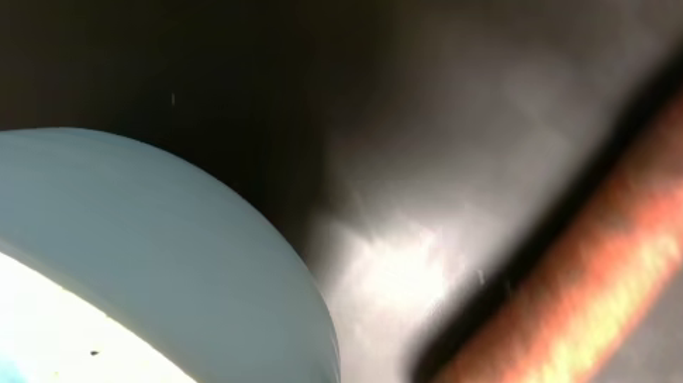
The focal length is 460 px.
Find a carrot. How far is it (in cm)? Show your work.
Position in the image: (531, 358)
Endpoints: (571, 223), (657, 296)
Span in pixels = sqrt((657 - 571)^2 + (296 - 223)^2) = 113 px
Real span: about 2.4 cm
Distance = focal length * real span / span in pixels = 460 * 2.4 / 113 = 9.8 cm
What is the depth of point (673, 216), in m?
0.091
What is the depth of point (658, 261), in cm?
9.5
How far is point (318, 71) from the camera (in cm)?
10.2
